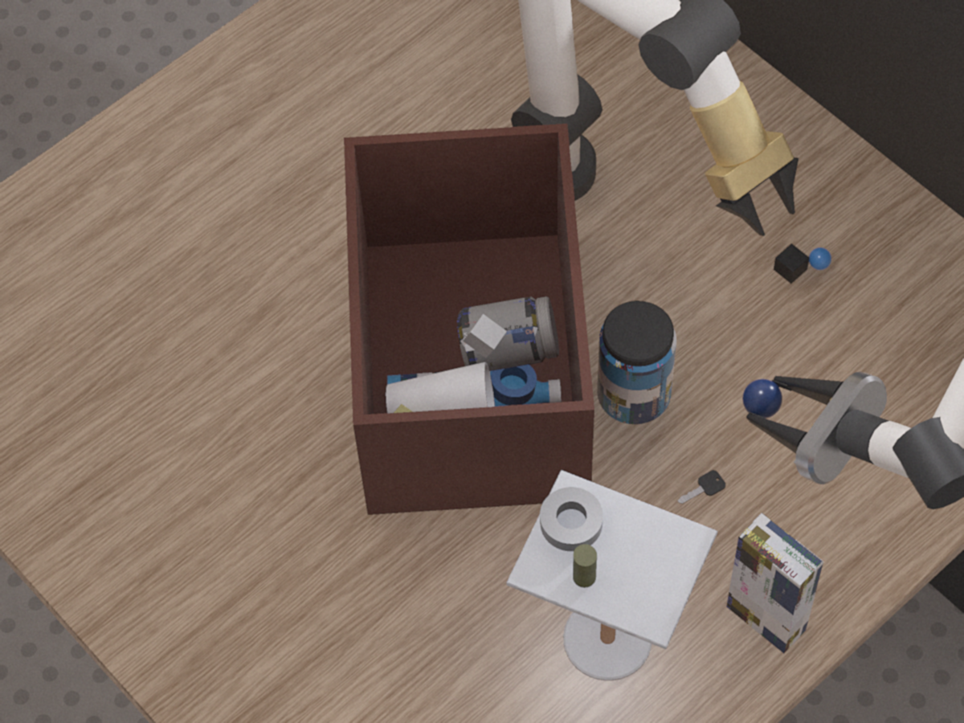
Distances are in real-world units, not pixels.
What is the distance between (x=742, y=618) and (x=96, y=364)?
834mm

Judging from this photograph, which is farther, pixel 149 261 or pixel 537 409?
pixel 149 261

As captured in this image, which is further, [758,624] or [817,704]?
[817,704]

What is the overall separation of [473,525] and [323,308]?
13.80 inches

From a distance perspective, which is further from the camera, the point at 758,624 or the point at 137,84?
the point at 137,84

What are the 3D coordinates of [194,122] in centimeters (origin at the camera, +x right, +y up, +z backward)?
(-37.1, 30.9, -282.7)

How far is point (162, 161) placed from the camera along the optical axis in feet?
9.176

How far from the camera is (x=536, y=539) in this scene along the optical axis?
2.272 m

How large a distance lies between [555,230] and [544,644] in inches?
21.51

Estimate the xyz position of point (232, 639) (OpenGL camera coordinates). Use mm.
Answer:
(-281, -313, -2464)

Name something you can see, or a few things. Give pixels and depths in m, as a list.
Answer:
- ball [819,259]: 2.667 m

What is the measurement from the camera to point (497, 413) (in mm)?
2350

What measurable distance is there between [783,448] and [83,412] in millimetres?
833

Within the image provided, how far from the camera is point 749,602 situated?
240.9cm

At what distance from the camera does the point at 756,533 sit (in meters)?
2.310

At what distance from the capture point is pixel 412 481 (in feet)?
8.106

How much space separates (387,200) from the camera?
2634 mm

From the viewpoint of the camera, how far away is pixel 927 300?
8.739 feet
